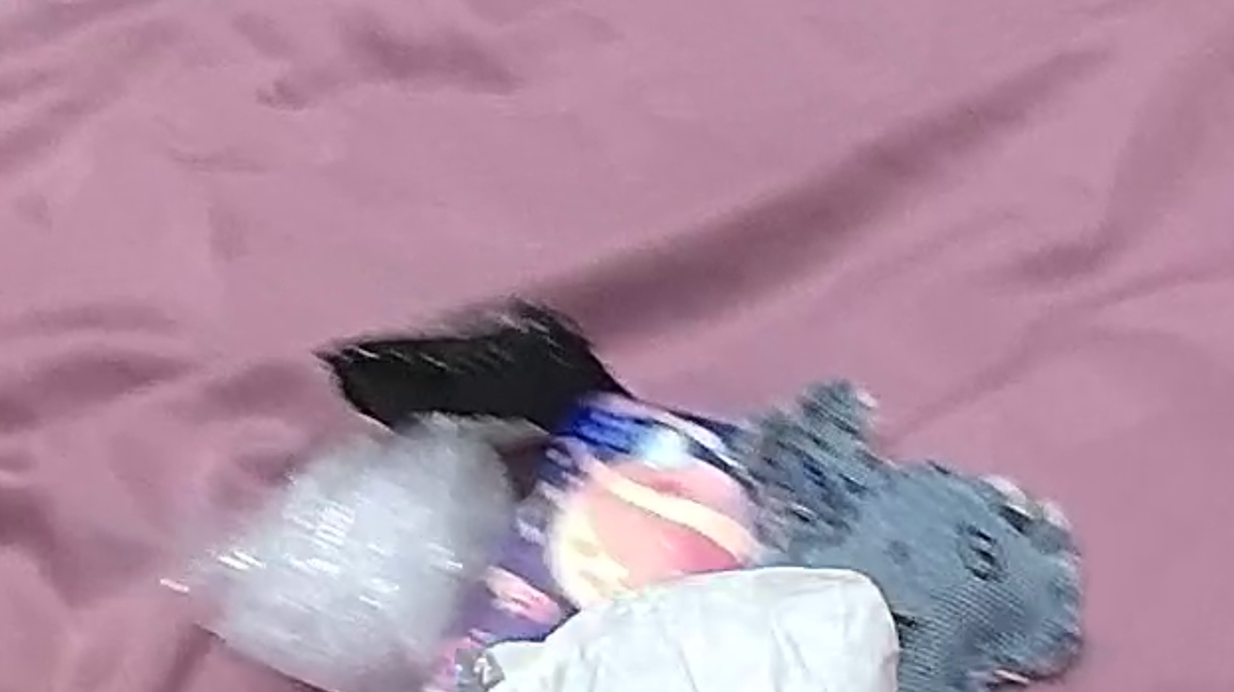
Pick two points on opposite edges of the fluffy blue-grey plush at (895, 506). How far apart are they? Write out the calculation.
True size ≈ 6.9 cm
Endpoints: (815, 385), (1012, 681)
Size in the image = √((1012 − 815)² + (681 − 385)²) = 356 px
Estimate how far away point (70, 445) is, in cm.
35.5
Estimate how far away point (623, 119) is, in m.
0.390
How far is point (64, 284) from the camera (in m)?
0.405
